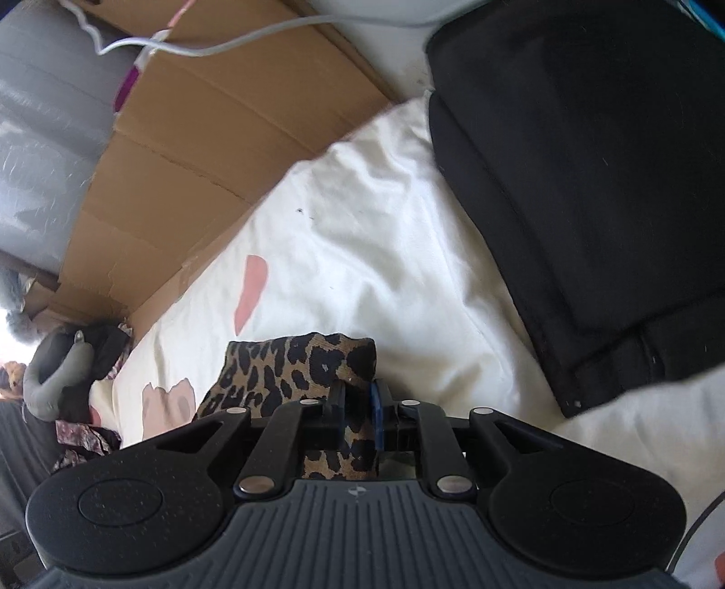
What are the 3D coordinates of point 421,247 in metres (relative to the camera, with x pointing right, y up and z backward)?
(0.038, 0.038, -0.205)

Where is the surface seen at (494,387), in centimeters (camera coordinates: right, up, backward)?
(6.3, -3.7, -14.6)

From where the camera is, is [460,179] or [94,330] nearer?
[460,179]

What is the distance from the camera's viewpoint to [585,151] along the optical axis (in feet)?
0.39

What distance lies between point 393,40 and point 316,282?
0.22 m

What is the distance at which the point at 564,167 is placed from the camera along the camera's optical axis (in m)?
0.13

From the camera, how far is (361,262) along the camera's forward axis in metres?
0.23

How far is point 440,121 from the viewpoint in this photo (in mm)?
199

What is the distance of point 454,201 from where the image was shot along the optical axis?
0.623ft

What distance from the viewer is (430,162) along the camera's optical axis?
0.690ft

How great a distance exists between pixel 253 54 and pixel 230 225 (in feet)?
0.84

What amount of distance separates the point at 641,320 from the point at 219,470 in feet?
0.48

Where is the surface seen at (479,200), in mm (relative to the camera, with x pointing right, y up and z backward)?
(66, 60, -172)

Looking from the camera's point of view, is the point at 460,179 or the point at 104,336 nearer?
the point at 460,179

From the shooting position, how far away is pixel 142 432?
419 mm

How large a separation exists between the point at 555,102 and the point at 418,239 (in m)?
0.12

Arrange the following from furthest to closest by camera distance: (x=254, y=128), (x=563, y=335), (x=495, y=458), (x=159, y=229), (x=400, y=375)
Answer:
(x=159, y=229) → (x=254, y=128) → (x=400, y=375) → (x=563, y=335) → (x=495, y=458)

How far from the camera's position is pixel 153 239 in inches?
17.74

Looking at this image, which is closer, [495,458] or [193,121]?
[495,458]

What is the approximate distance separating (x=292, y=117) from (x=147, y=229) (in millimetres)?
295

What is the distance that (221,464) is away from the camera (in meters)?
0.06

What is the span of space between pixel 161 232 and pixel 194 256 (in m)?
0.07

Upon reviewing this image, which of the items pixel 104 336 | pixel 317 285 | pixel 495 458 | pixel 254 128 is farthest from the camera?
pixel 104 336
